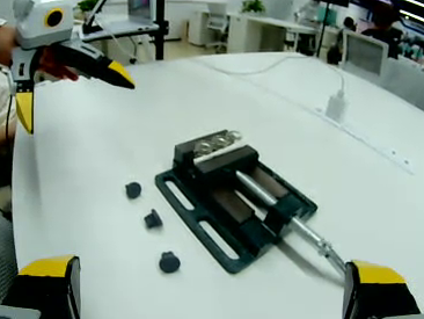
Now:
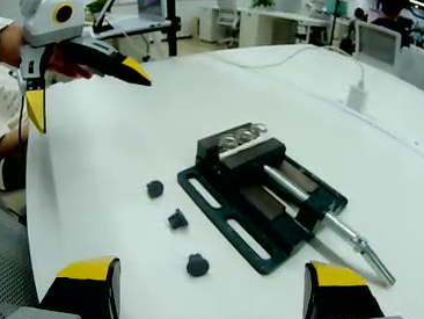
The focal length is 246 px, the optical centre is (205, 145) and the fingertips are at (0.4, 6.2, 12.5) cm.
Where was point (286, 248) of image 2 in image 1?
[254, 250]
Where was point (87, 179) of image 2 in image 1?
[70, 179]
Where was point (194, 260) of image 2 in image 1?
[167, 258]
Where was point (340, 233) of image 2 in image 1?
[305, 237]
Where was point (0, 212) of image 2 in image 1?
out of view
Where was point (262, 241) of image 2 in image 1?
[231, 242]
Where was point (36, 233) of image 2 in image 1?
[21, 229]
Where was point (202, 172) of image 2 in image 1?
[178, 175]
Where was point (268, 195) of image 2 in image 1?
[239, 199]
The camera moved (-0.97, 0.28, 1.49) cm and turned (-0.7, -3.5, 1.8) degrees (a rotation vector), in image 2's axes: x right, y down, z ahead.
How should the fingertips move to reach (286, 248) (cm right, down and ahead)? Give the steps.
In image 1: (254, 250)
Lens distortion: too large to triangulate
Depth by eye ≈ 18.7 cm
Right of the camera ≈ 6.8 cm
Down from the camera ≈ 8.7 cm
Offset = (right, down, depth) − fingertips = (6.8, 8.7, 18.7) − (0.4, 6.2, 12.5) = (6.4, 2.5, 6.2) cm
Between the fingers? no
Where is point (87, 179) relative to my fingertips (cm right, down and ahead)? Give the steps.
In image 1: (70, 179)
Lens distortion: too large to triangulate
Depth by eye ≈ 27.4 cm
Right of the camera ≈ -14.4 cm
Down from the camera ≈ 4.0 cm
Offset = (right, down, depth) − fingertips = (-14.4, 4.0, 27.4) − (0.4, 6.2, 12.5) = (-14.8, -2.2, 14.9) cm
Between the fingers? no
